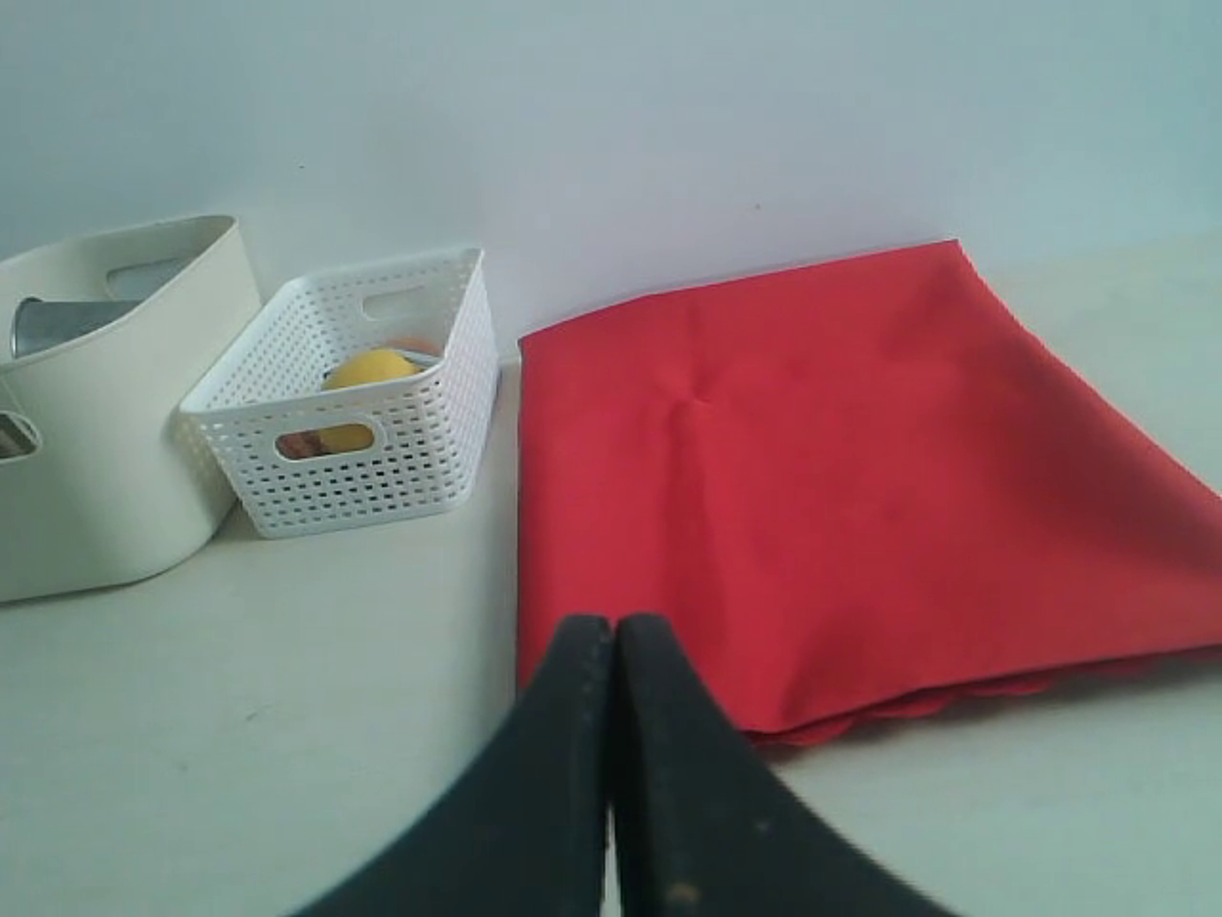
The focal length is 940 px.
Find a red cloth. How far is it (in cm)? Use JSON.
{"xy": [881, 511], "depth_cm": 45.4}
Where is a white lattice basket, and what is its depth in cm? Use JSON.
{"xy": [426, 419], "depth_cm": 50.6}
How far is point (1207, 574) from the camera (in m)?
0.361
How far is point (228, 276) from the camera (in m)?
0.605
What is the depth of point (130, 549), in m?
0.510
